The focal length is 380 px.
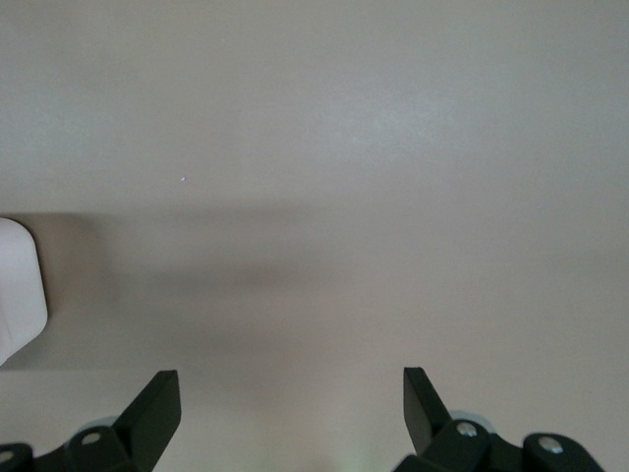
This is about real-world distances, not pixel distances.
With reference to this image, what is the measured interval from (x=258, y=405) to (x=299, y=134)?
443 millimetres

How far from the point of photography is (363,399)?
2.062 ft

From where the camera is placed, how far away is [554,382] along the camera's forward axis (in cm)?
61.9

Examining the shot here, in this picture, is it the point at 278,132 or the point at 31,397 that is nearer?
the point at 278,132

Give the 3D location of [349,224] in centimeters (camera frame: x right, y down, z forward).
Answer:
(4.9, -1.9, 57.0)

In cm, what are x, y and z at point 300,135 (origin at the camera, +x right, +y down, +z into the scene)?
(-2.4, -14.7, 54.5)

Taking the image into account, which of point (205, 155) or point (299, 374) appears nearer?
point (205, 155)

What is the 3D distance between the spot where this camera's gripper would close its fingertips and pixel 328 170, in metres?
0.42

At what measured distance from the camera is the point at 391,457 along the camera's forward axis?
651mm

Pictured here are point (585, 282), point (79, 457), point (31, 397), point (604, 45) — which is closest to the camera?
point (79, 457)

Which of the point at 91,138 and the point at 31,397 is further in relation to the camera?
the point at 31,397

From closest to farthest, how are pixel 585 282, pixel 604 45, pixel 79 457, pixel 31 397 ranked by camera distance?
pixel 79 457 → pixel 604 45 → pixel 585 282 → pixel 31 397

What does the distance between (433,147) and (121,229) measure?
0.48 m

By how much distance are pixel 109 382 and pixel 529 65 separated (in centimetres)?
80.4

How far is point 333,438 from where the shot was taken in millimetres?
644

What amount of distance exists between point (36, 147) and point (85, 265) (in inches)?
7.28

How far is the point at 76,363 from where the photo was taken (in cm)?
61.8

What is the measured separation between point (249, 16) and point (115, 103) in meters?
0.23

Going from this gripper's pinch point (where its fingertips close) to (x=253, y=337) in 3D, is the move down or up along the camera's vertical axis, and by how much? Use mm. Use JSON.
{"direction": "down", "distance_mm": 100}

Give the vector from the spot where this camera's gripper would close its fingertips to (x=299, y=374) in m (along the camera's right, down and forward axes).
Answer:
(-0.018, 0.163, 0.456)

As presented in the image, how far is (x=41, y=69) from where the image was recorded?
529 mm

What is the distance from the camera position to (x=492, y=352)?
610mm

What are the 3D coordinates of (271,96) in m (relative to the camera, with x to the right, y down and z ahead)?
(-0.064, -0.198, 0.535)

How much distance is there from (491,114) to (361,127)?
18.7cm

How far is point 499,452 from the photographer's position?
102 mm

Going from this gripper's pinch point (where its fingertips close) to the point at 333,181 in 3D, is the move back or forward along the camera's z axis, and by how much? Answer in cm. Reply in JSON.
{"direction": "forward", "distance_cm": 39.4}

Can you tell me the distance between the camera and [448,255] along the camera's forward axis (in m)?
0.58
